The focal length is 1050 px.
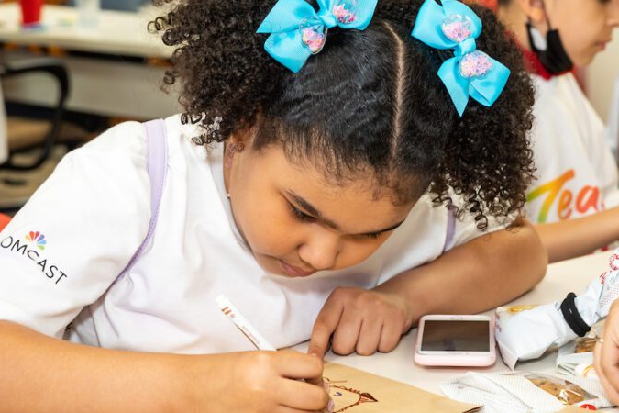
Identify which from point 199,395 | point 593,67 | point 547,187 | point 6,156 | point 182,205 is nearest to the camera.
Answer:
point 199,395

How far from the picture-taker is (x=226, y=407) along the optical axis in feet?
3.01

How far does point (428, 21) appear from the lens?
106 centimetres

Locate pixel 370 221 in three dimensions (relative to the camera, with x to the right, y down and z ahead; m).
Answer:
(0.06, 0.01, 1.02)

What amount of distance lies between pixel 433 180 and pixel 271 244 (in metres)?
0.20

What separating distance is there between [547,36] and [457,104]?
0.91 m

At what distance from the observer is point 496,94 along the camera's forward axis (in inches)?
42.4

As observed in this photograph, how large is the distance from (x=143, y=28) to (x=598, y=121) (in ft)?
7.16

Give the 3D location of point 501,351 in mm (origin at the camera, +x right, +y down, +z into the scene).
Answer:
(208, 158, 1145)

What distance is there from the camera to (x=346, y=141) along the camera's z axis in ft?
3.28

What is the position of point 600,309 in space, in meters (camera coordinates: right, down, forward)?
(0.31, 0.11, 1.11)

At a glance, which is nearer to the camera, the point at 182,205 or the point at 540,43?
the point at 182,205

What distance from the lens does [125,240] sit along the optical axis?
107 cm

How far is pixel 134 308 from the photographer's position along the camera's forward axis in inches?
44.2

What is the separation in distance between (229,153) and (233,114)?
0.24ft

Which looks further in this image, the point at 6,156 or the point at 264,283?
the point at 6,156

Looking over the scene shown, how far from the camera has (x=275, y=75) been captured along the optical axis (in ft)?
3.46

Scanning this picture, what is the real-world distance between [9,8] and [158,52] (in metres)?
1.82

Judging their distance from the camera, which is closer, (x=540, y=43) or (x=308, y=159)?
(x=308, y=159)

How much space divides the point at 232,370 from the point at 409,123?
295 mm

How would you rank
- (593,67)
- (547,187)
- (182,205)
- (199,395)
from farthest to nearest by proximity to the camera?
(593,67) → (547,187) → (182,205) → (199,395)

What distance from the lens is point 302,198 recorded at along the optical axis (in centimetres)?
100

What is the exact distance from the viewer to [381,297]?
47.2 inches
